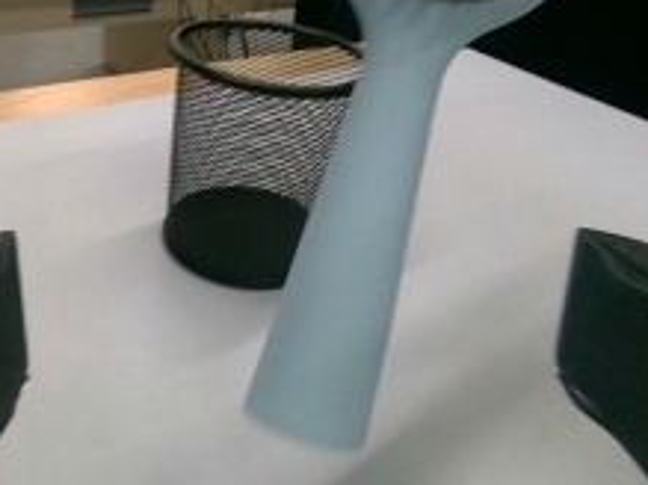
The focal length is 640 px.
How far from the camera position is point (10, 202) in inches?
12.17

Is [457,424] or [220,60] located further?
[220,60]

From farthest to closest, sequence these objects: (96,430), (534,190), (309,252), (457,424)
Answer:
(534,190)
(457,424)
(96,430)
(309,252)

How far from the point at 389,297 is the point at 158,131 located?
286 mm

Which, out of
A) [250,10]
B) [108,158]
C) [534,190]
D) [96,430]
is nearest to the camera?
[96,430]

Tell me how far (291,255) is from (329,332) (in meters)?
0.140

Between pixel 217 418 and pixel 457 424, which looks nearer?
pixel 217 418

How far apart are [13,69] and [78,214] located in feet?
6.258

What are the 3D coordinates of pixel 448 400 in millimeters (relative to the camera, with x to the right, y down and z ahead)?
(46, 60, 258)

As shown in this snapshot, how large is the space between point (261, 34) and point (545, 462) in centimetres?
21.3

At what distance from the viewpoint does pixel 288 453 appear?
0.724 feet

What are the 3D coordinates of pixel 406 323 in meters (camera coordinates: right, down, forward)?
(0.035, 0.036, 0.292)

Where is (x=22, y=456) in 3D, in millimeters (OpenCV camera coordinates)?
(-97, 69, 195)

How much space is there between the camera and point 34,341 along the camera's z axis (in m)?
0.236

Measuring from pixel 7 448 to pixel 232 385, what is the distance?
81mm

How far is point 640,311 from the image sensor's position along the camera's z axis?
0.085m

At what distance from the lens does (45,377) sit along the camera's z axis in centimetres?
22.3

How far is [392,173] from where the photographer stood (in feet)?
0.532

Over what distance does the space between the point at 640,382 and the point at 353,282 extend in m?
0.077

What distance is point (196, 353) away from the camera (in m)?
0.250

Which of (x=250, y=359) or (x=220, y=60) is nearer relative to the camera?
(x=250, y=359)

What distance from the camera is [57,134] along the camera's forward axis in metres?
0.377

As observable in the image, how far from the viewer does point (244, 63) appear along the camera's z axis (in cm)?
29.4
